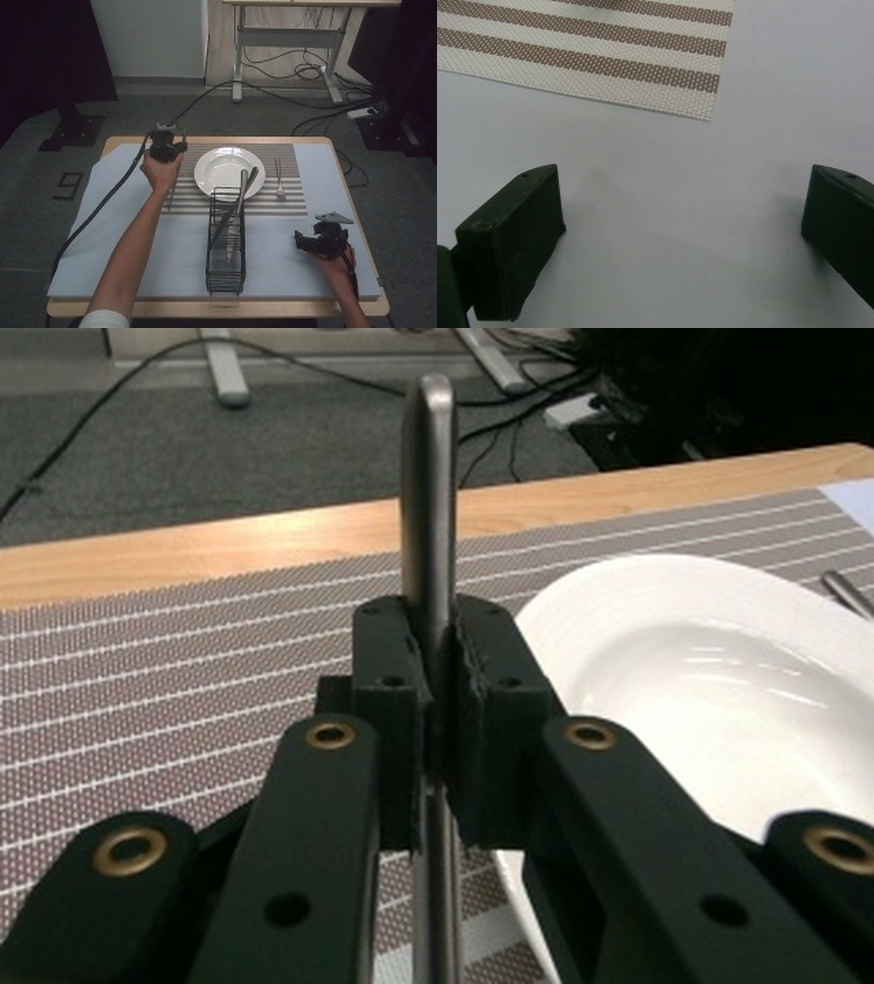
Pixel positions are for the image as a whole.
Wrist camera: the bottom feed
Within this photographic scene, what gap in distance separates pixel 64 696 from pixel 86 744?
0.070 ft

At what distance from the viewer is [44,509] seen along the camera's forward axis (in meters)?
1.050

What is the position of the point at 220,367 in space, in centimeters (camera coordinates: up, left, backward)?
(69.5, 52.4, -138.3)

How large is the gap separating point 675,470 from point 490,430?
4.055ft

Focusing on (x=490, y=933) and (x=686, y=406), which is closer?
(x=490, y=933)

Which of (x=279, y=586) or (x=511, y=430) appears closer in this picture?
(x=279, y=586)

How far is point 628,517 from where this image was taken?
322 millimetres

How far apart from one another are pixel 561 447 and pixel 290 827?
165.0cm

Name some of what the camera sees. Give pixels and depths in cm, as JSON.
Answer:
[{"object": "plate", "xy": [751, 685], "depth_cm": 25.1}, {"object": "metal utensil handle", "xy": [432, 493], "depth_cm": 9.3}]

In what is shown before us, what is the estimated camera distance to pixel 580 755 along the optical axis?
7.4cm

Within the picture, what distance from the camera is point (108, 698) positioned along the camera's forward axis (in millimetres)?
194

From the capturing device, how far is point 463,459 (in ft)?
4.760

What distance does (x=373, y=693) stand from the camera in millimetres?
82

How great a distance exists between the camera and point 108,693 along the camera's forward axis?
0.195m

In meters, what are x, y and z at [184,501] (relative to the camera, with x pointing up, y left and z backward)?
(0.309, 0.506, -1.145)

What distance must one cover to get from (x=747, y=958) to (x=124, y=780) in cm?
18.1

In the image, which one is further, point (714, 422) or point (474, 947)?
point (714, 422)

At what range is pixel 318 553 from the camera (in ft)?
0.925
